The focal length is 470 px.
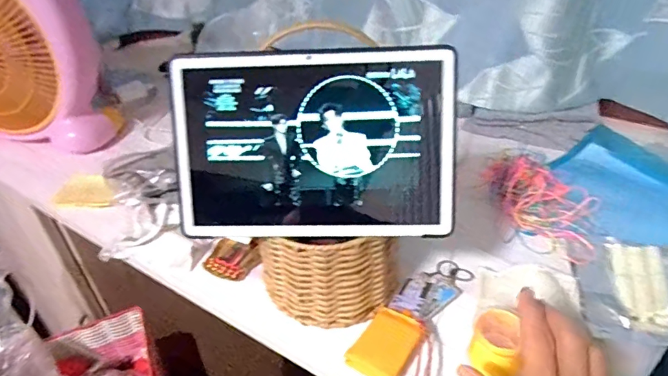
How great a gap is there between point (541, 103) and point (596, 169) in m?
0.140

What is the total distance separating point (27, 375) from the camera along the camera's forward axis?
0.657 meters

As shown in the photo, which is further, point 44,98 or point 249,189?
point 44,98

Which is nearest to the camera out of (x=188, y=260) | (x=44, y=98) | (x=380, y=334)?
(x=380, y=334)

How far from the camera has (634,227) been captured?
1.797 feet

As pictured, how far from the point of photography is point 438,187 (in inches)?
15.51

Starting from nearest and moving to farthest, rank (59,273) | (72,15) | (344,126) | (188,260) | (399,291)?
(344,126), (399,291), (188,260), (72,15), (59,273)

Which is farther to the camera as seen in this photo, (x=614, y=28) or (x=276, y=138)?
(x=614, y=28)

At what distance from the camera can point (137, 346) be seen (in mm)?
755

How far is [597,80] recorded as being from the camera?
730mm

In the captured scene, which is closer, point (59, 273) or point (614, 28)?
point (614, 28)

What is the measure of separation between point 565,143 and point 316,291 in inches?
19.21

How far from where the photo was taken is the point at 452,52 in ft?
1.225

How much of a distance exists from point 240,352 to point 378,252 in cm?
70.2

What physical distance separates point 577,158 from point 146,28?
1062mm

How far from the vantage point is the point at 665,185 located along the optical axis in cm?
60.1

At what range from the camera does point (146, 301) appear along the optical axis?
34.52 inches

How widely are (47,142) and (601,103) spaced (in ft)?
3.002

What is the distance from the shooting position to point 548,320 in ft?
1.078

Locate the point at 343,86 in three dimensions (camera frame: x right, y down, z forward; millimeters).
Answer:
(8, -84, 384)

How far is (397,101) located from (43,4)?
1.682 feet

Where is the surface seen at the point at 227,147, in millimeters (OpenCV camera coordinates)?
(-92, -35, 403)

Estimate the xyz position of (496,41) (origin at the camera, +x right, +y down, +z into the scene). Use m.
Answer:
(0.250, -0.226, 0.717)
